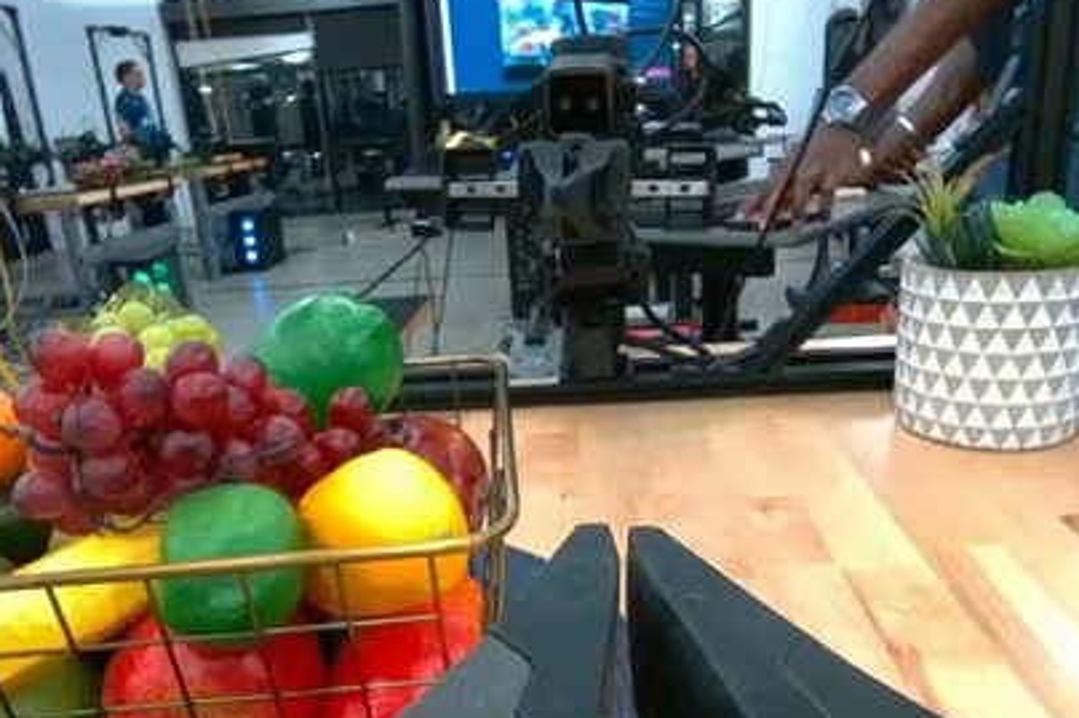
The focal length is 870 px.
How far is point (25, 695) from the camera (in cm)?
28.3
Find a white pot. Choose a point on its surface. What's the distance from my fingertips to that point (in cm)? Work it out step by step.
Where the fingertips would meet: at (618, 578), depth ≈ 11.0 cm
White pot: at (997, 326), depth ≈ 57.6 cm
Forward = object depth - fingertip depth = 57.6 - 11.0 = 46.6 cm
Right of the fingertips ≈ 29.7 cm
Down from the fingertips ≈ -8.6 cm
Straight-line distance = √(forward² + right² + down²) = √(46.6² + 29.7² + (-8.6)²) = 55.9 cm
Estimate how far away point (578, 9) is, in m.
1.38
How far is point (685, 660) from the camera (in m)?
0.08
